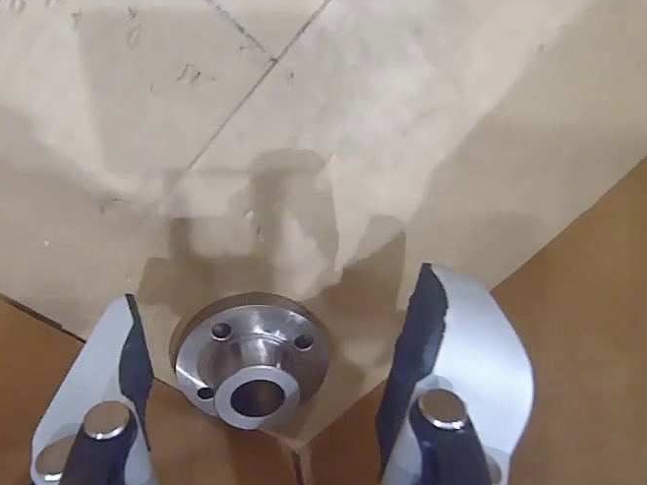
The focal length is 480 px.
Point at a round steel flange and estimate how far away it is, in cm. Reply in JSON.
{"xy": [250, 358], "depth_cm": 16.2}
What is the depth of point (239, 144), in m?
0.133
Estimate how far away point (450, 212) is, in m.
0.154
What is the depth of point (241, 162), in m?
0.137
